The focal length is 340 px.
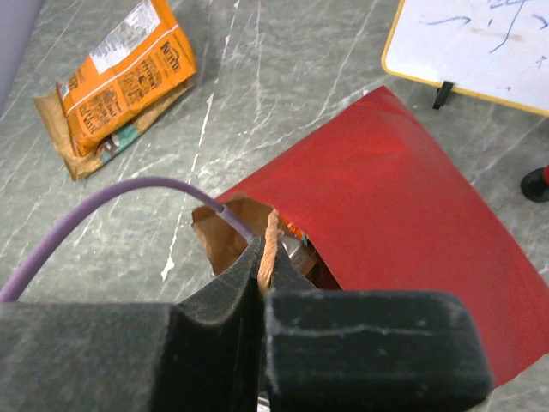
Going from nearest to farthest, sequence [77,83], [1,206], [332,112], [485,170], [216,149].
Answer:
[485,170]
[332,112]
[216,149]
[77,83]
[1,206]

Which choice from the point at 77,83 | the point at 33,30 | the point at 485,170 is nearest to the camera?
the point at 485,170

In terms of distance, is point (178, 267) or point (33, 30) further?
point (33, 30)

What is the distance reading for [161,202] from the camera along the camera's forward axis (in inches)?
22.31

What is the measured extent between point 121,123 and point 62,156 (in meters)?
0.158

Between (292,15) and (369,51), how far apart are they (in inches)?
6.13

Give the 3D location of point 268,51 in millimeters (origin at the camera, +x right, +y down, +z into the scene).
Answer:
(-21, -261, 576)

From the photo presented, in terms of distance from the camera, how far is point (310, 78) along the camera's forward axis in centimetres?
54.4

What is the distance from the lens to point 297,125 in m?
0.532

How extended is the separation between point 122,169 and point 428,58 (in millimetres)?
527

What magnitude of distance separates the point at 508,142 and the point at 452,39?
155 mm

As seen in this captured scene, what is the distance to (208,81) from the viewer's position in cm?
59.6

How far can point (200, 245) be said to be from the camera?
532 millimetres

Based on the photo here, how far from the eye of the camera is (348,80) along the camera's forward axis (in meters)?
0.525

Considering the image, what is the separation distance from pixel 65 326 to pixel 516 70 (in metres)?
0.525

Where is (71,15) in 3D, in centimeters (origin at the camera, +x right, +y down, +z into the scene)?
(-46.1, -41.5, 73.4)

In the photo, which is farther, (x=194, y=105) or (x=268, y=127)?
(x=194, y=105)

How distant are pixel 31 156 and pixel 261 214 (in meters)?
0.599

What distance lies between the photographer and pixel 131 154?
0.606 metres

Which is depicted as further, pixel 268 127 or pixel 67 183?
pixel 67 183

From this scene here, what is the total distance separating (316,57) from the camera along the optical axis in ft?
1.802

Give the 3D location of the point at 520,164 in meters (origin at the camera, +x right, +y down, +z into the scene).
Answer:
(0.313, -0.051, 0.436)

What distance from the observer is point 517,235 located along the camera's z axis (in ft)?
1.376
